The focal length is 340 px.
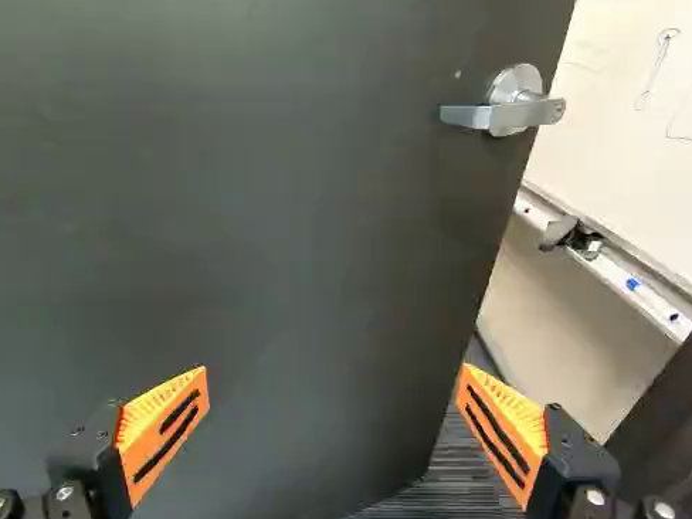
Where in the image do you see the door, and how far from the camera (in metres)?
[199,185], 0.352 metres

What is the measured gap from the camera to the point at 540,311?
1.233m

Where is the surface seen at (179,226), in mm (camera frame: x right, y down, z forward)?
(-180, -36, 359)

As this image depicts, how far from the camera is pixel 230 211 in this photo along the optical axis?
0.379 m

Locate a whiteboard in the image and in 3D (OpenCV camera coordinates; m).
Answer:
(667,71), at (0.616, -0.358, 0.714)

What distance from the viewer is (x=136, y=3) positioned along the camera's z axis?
27.5 cm

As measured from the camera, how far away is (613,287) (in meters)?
0.741

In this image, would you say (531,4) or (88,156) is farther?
(531,4)

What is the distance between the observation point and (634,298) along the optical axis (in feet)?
2.292

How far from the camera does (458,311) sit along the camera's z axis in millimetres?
653

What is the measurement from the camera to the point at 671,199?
700 millimetres

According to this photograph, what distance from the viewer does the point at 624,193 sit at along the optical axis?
80.5 cm

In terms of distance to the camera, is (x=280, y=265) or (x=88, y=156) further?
(x=280, y=265)

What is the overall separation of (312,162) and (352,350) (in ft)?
1.067

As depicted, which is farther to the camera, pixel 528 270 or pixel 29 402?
pixel 528 270

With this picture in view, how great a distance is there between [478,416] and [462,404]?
2.1cm

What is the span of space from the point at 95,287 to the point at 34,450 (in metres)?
0.265

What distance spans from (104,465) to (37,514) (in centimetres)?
2.1

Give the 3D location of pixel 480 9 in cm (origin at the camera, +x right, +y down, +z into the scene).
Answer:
(14.5, -27.1, 40.9)
